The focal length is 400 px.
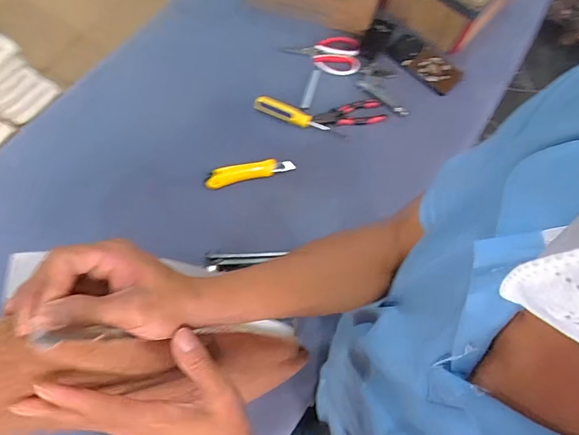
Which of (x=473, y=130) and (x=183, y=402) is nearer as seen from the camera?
(x=183, y=402)

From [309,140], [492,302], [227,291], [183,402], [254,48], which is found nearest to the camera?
[492,302]

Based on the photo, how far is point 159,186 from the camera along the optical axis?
785 mm

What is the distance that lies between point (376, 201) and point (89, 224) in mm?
564

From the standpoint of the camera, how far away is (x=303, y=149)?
79.4 centimetres

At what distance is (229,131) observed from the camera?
820 mm

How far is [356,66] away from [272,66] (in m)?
0.183

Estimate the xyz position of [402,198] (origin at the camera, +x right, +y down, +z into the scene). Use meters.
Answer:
(0.231, -0.038, 0.814)

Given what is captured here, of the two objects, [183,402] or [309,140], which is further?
[309,140]

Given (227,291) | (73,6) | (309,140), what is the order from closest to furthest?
(227,291), (309,140), (73,6)

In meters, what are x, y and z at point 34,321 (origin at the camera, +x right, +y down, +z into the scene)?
(-0.166, 0.068, 0.260)

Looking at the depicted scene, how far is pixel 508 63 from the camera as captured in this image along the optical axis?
87.8 cm

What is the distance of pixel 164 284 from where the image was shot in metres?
0.309

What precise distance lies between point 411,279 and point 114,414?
0.873 feet

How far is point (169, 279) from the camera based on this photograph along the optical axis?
12.42 inches

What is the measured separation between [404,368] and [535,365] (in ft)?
0.419

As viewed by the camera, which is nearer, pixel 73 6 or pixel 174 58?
pixel 174 58

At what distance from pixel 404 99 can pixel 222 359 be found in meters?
0.661

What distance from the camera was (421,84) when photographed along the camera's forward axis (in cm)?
85.6

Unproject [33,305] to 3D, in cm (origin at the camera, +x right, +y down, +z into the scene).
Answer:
(-17.1, 5.9, 26.7)

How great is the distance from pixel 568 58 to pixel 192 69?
179.9cm

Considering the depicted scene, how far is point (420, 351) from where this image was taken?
319 mm

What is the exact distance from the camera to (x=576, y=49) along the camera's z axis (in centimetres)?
177.3
